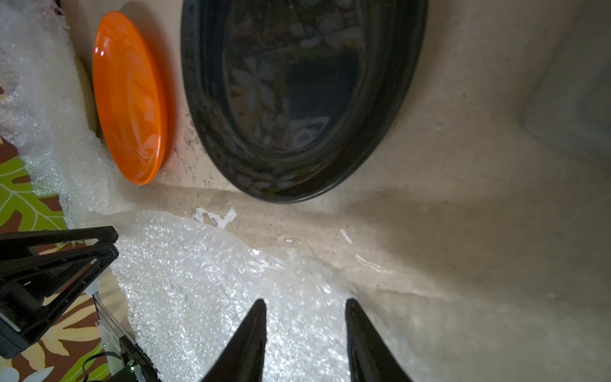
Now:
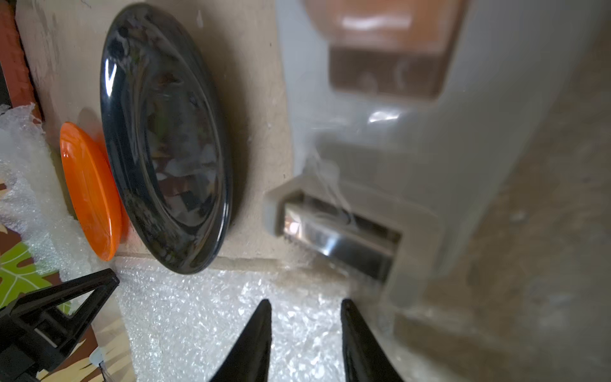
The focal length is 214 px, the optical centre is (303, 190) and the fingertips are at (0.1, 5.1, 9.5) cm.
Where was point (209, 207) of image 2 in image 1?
[335, 117]
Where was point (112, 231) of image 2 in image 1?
[161, 149]
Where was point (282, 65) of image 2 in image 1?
out of view
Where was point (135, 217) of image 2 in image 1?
[205, 129]
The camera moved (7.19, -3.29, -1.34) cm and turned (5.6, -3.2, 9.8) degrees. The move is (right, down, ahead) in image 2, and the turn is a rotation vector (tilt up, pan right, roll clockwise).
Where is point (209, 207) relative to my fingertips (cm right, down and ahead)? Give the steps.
Match in image 1: (335, 117)
Lens distortion: small
Corrected for the turn = (335, 117) rotated by (-5.6, 3.2, -9.8) degrees = (335, 134)
Parallax in x = 335 - 209 = 126 px
Pixels from centre = 335 - 303 = 32 px
Depth = (focal length * move right - pixels from centre * move ahead) / parallax = (214 * 7.19 - 32 * (-1.34)) / 126 = (1538.66 - (-42.88)) / 126 = 1581.54 / 126 = 12.6 cm
Right of the camera = (x - centre x) * depth / focal length = (209 - 303) * 12.6 / 214 = -5.5 cm
Down from the camera = (y - centre y) * depth / focal length = (207 - 190) * 12.6 / 214 = 1.0 cm
Offset = (right, down, depth) - fingertips = (-5.5, 1.0, 12.6) - (0.1, 5.1, 9.5) = (-5.6, -4.1, 3.1) cm
Between the fingers? no
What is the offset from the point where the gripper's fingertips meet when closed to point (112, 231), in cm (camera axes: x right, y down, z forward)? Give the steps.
Match in image 1: (161, 149)
Lens distortion: small
Corrected for the turn = (161, 149) rotated by (-5.6, 3.2, -9.8) degrees = (176, 194)
Parallax in x = 176 - 112 = 64 px
Pixels from centre = 176 - 303 = -127 px
Depth = (focal length * move right - pixels from centre * move ahead) / parallax = (214 * 7.19 - (-127) * (-1.34)) / 64 = (1538.66 - 170.18) / 64 = 1368.48 / 64 = 21.4 cm
Right of the camera: about -19.1 cm
Down from the camera: about 3.8 cm
Offset = (right, down, depth) - fingertips = (-19.1, 3.8, 21.4) - (0.1, 5.1, 9.5) = (-19.2, -1.3, 11.9) cm
Between the fingers? no
